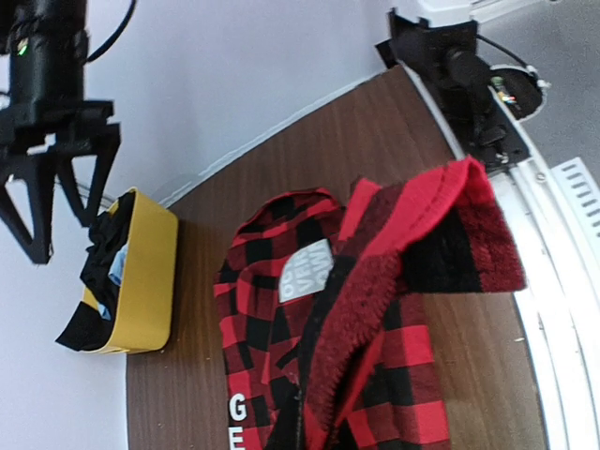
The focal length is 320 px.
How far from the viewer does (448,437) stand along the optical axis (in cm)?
22.9

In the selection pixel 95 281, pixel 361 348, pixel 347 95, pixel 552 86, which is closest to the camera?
pixel 361 348

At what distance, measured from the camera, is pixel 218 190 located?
56.8cm

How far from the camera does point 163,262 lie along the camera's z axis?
20.66 inches

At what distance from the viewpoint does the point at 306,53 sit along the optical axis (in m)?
0.454

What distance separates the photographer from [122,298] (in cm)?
42.0

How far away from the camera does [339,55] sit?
46.7cm

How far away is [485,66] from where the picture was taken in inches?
9.27

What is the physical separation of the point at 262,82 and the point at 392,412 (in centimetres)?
50.8

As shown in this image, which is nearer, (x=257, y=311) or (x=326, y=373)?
(x=326, y=373)

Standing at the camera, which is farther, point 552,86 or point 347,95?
point 347,95

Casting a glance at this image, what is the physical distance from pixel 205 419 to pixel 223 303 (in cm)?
18.1

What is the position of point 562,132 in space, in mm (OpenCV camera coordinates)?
(279, -111, 255)

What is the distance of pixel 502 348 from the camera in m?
0.234

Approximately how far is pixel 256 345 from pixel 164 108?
443mm

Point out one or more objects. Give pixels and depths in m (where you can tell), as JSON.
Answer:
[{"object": "white neck label", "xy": [305, 272], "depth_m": 0.358}, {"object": "flannel", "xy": [375, 282]}]

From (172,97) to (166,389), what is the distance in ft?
1.679

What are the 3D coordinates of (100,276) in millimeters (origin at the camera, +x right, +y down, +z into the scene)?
(-383, 77, 495)
